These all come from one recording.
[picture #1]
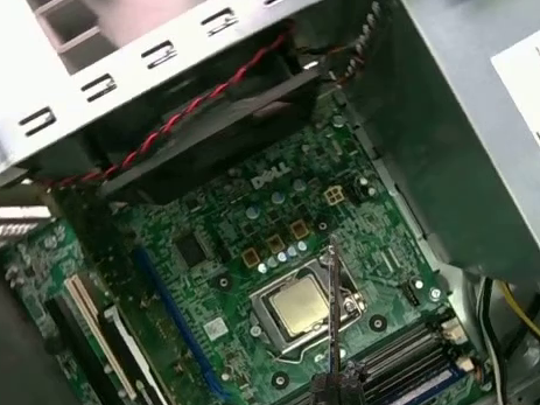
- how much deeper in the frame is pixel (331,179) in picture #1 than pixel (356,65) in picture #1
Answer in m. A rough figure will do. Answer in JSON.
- {"estimate_m": 0.05}
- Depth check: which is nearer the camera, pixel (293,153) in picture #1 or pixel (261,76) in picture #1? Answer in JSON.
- {"estimate": "pixel (261,76) in picture #1"}
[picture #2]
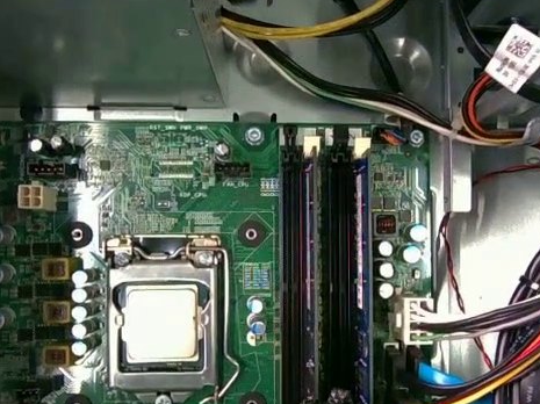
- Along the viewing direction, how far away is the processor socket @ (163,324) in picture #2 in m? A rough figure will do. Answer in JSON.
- {"estimate_m": 0.19}
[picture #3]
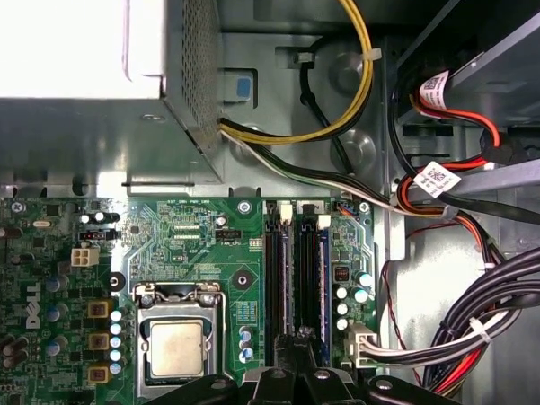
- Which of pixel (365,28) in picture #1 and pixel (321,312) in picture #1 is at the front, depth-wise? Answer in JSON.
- {"estimate": "pixel (365,28) in picture #1"}
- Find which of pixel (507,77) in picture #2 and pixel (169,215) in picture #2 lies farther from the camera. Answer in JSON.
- {"estimate": "pixel (169,215) in picture #2"}
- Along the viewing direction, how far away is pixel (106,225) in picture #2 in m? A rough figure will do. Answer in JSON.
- {"estimate_m": 0.20}
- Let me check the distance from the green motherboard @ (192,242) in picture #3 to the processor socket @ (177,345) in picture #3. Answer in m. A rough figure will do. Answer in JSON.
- {"estimate_m": 0.06}
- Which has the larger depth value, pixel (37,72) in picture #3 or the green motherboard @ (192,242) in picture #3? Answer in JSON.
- {"estimate": "green motherboard @ (192,242) in picture #3"}
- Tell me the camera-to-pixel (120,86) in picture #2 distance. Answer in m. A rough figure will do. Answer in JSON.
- {"estimate_m": 0.19}
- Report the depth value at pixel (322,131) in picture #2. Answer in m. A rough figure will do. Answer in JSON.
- {"estimate_m": 0.21}
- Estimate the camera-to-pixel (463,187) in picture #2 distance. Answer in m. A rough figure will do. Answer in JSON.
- {"estimate_m": 0.21}
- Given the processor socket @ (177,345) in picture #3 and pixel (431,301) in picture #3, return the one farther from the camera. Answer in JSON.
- {"estimate": "pixel (431,301) in picture #3"}
